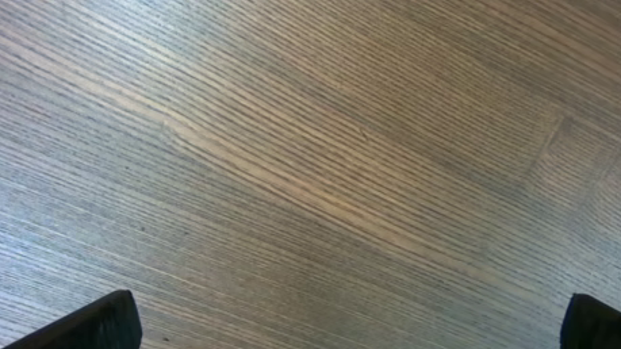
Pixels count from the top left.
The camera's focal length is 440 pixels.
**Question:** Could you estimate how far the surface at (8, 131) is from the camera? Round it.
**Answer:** Roughly 20 cm.

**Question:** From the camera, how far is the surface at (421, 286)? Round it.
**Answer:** Roughly 22 cm.

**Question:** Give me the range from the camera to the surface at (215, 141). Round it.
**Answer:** Roughly 20 cm.

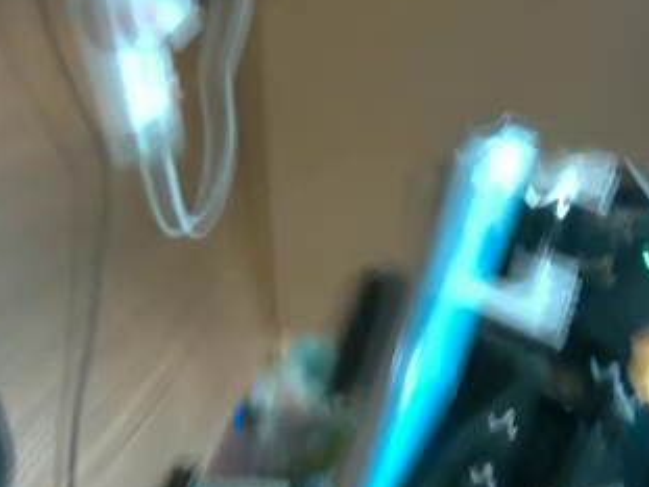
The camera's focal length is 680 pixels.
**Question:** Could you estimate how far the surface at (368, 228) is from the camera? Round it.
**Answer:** Roughly 97 cm.

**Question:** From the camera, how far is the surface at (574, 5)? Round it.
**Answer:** Roughly 83 cm.

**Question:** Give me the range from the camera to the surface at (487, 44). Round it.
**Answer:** Roughly 87 cm.

